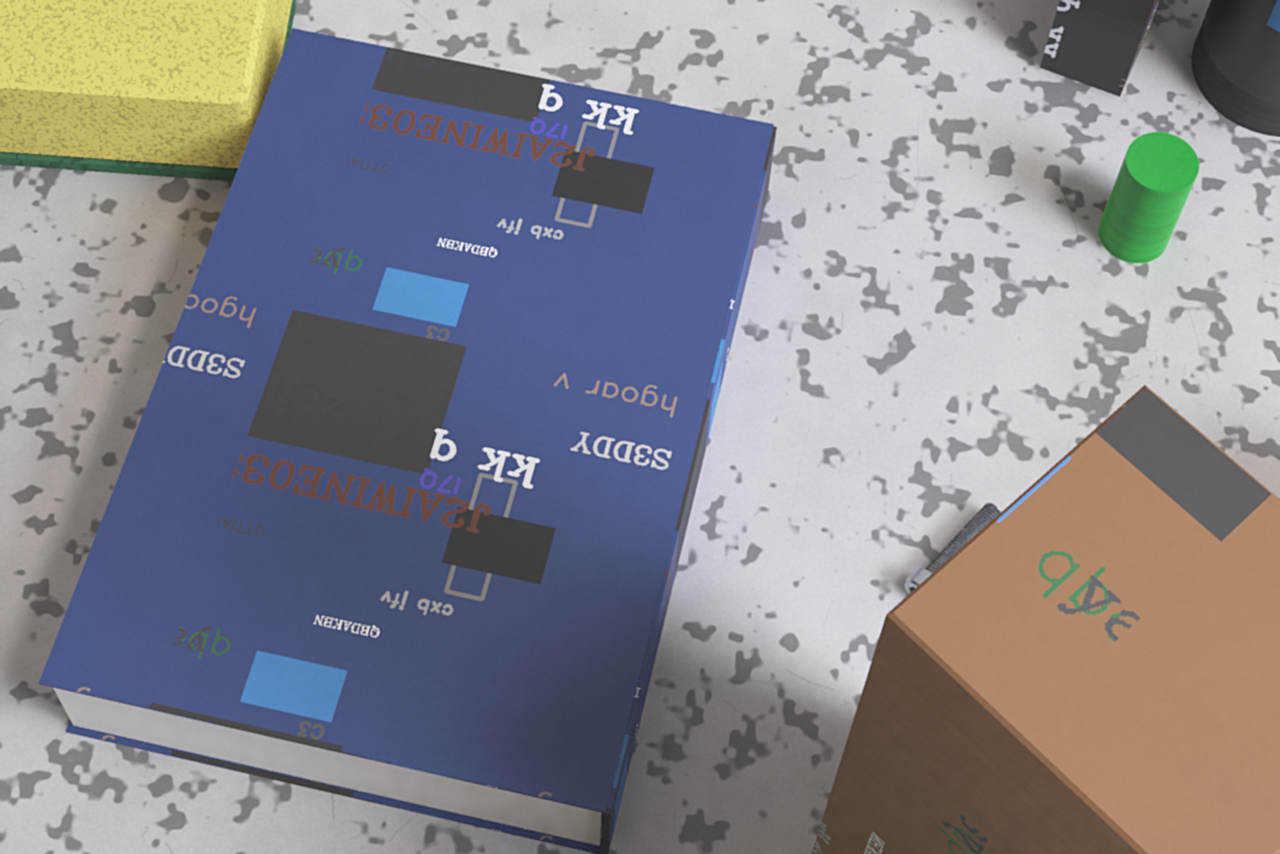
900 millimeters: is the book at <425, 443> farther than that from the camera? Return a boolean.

false

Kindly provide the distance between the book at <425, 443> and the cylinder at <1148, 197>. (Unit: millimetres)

215

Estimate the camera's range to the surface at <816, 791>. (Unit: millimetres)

561

